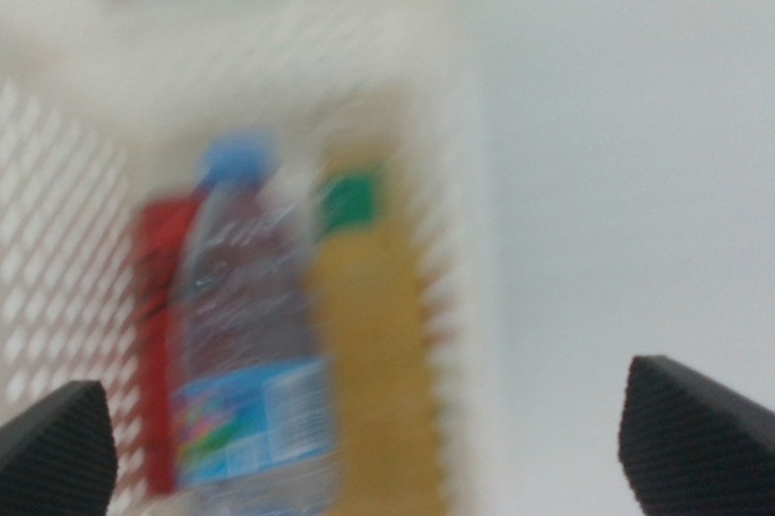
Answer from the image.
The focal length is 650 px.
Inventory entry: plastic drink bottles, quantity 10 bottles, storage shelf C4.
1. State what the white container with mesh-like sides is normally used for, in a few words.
Storing or carrying items
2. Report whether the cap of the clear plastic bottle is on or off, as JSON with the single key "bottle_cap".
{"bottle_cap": "on"}
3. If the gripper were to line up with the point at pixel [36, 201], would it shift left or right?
left
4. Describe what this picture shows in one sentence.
A blurry view past two dark gripper fingers shows a white lattice-sided basket holding a clear plastic bottle with a blue cap, a red item and a yellowish-brown item with a green patch, beside a plain pale surface.
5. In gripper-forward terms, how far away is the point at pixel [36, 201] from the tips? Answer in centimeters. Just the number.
16.1
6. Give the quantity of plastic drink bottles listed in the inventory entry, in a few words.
10 bottles
